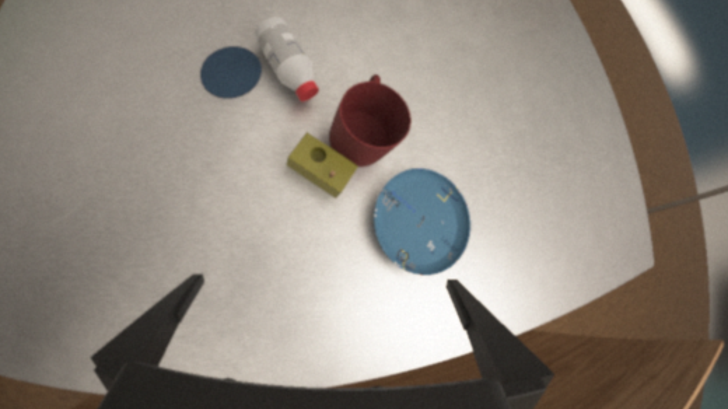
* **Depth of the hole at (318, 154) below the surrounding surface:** 1.5 centimeters
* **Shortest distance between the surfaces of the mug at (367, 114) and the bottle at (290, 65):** 3.8 centimeters
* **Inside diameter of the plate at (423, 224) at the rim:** 14.3 centimeters
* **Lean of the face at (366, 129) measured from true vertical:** 90°
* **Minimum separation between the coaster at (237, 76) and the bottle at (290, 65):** 1.2 centimeters
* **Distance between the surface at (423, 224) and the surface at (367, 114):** 17.6 centimeters
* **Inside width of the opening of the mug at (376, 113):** 8.7 centimeters
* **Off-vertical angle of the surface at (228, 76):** 90°
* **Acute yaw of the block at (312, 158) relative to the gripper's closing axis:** 31°
